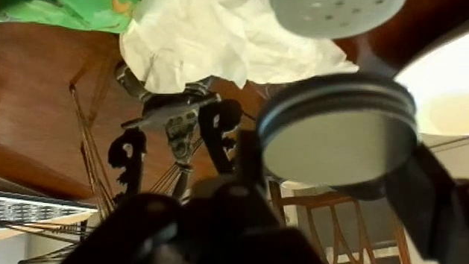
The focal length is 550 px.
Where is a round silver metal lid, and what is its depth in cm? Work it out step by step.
Pixel: (337, 121)
Opposite edges: (260, 139), (414, 121)
Apparent span = sqrt((414 - 260)**2 + (139 - 121)**2) = 155 px
Actual span ~ 3.9 cm
Depth = focal length * actual span / apparent span = 550 * 3.9 / 155 = 13.8 cm
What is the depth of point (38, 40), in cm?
36.5
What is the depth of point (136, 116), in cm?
48.3
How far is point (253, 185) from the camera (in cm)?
12.9
